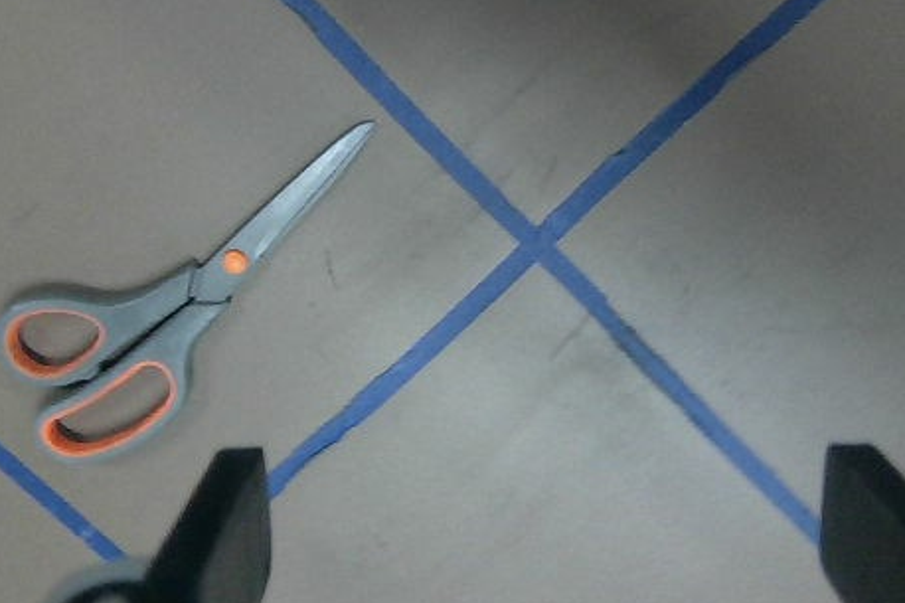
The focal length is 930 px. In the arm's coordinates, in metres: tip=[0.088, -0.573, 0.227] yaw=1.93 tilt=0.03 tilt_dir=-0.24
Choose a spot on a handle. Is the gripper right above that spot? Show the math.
Handle: pixel (161, 354)
Where the gripper would land: (529, 197)
Error right in the picture ≈ -0.155 m
Error up in the picture ≈ -0.063 m
Picture right, in the arm's axes = (cos(yaw), sin(yaw)) = (cos(1.93), sin(1.93)) = (-0.352, 0.936)
Picture up, in the arm's axes = (-sin(yaw), cos(yaw)) = (-0.936, -0.352)
Move = error right * picture right + error up * picture up = -0.155 * (-0.352, 0.936) + (-0.063) * (-0.936, -0.352) = (0.114, -0.123) m
Goal = tip + move = (0.088, -0.573) + (0.114, -0.123) = (0.202, -0.696) m
Distance to move = sqrt(0.114^2 + (-0.123)^2) = 0.168 m
Lined up (within 0.02 m)? 0.168 >= 0.02, so no
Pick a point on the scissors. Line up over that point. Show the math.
Scissors: pixel (121, 344)
Where the gripper would land: (529, 197)
Error right in the picture ≈ -0.171 m
Error up in the picture ≈ -0.058 m
Picture right, in the arm's axes = (cos(yaw), sin(yaw)) = (cos(1.93), sin(1.93)) = (-0.352, 0.936)
Picture up, in the arm's axes = (-sin(yaw), cos(yaw)) = (-0.936, -0.352)
Move = error right * picture right + error up * picture up = -0.171 * (-0.352, 0.936) + (-0.058) * (-0.936, -0.352) = (0.114, -0.140) m
Goal = tip + move = (0.088, -0.573) + (0.114, -0.140) = (0.202, -0.713) m
Distance to move = sqrt(0.114^2 + (-0.140)^2) = 0.181 m
Lined up before moving (within 0.02 m)? 0.181 >= 0.02, so no
